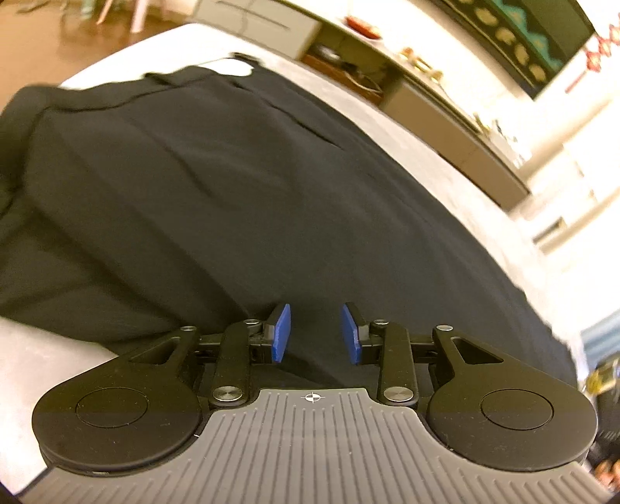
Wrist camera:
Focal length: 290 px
The 3D distance between the dark patterned hanging @ (515, 43) and the point at (270, 444) comes to one hundred ninety-eight centimetres.
From the lens, the point at (425, 128) is about one hundred forty centimetres away.
Looking at the point at (503, 157) and the dark patterned hanging @ (515, 43), the one further back is the point at (503, 157).
From the look of it, the point at (419, 154) is fifty centimetres from the camera.
The Euclidean distance from the point at (419, 154) to the point at (503, 157) measures one hundred fifty-two centimetres.
